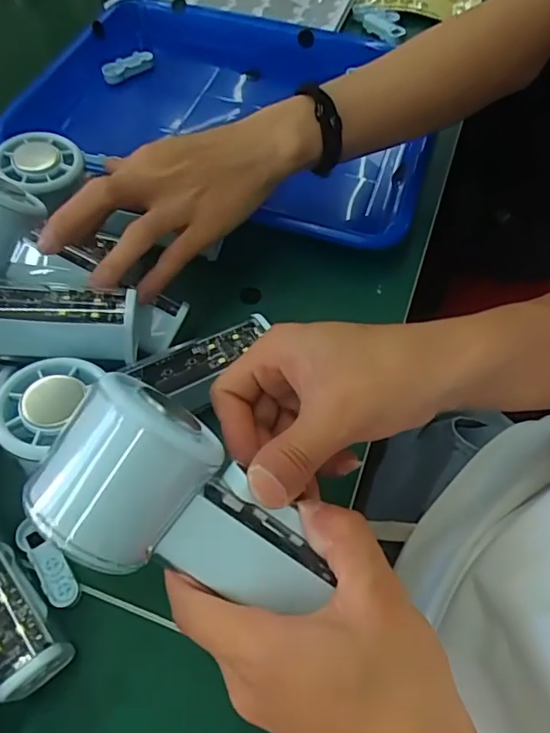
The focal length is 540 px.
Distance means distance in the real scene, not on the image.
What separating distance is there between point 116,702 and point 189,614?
3.76 inches

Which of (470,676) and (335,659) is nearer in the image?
(335,659)

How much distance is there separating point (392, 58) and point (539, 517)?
299 millimetres

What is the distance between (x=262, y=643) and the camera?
0.189 metres

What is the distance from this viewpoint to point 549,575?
0.231 meters

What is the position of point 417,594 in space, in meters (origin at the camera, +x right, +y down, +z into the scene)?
(0.081, 0.130, 0.307)

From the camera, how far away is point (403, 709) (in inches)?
7.13

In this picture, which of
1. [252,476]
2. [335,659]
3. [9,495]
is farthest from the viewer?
[9,495]

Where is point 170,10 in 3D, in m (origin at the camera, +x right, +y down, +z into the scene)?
(-0.094, -0.321, 0.485)

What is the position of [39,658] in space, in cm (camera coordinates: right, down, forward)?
(-9.9, 12.2, 22.5)

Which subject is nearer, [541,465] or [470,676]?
[470,676]

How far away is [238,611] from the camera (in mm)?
200

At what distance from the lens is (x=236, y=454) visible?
232 mm

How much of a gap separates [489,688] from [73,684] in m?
0.193

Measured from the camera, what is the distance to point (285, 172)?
0.331 meters

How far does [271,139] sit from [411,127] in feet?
0.344

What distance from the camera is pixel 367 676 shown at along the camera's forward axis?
0.594 feet

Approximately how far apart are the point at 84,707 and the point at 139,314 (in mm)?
199

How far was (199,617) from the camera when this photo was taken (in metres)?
0.199

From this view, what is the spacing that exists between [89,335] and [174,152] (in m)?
0.116

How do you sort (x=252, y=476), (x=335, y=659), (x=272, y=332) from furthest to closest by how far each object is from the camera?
(x=272, y=332) > (x=252, y=476) > (x=335, y=659)

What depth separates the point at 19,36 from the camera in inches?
42.79

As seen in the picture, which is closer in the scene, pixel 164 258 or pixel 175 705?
pixel 175 705
